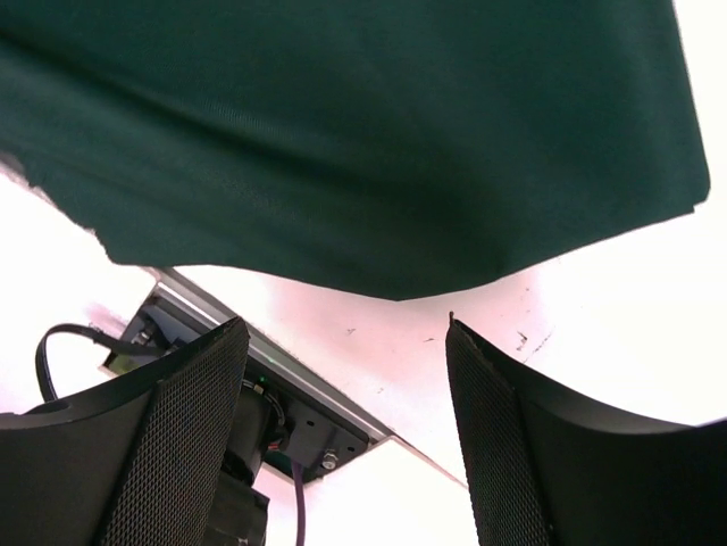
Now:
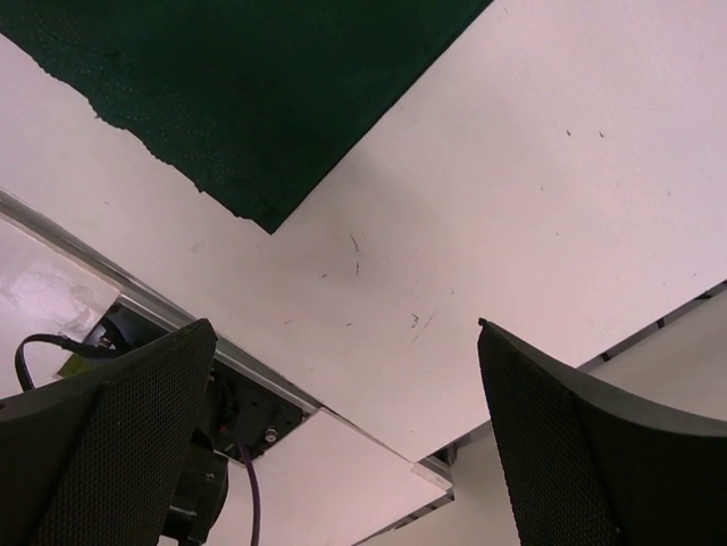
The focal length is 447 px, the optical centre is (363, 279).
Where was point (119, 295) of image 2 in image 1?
[157, 284]
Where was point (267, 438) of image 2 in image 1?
[325, 464]
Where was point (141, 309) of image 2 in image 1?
[182, 303]
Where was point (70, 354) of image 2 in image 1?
[108, 350]
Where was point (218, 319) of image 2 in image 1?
[267, 320]
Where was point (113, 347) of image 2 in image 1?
[152, 344]
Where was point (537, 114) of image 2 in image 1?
out of view
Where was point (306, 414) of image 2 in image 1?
[373, 441]
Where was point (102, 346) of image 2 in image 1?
[139, 342]
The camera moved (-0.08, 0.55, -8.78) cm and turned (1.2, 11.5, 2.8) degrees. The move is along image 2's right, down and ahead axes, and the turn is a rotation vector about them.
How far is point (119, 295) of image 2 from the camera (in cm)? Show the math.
In image 1: (157, 284)
Lens distortion: small
With the camera's turn undone = (157, 284) rotated by (-1.2, -11.5, -2.8) degrees = (36, 308)
Shift in x = 36 - 119 = -83 px
Pixels from centre = 36 - 363 = -327 px
Depth = (focal length * move right - pixels from centre * move ahead) / shift = (447 * (-0.08) - (-327) * (-8.78)) / (-83) = (-35.76 - 2871.06) / (-83) = -2906.82 / (-83) = 35.0 cm
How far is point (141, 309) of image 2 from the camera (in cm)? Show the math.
In image 1: (182, 303)
Lens distortion: small
With the camera's turn undone = (182, 303) rotated by (-1.2, -11.5, -2.8) degrees = (68, 328)
Shift in x = 68 - 141 = -73 px
Pixels from centre = 68 - 363 = -295 px
Depth = (focal length * move right - pixels from centre * move ahead) / shift = (447 * (-0.08) - (-295) * (-8.78)) / (-73) = (-35.76 - 2590.1) / (-73) = -2625.86 / (-73) = 36.0 cm
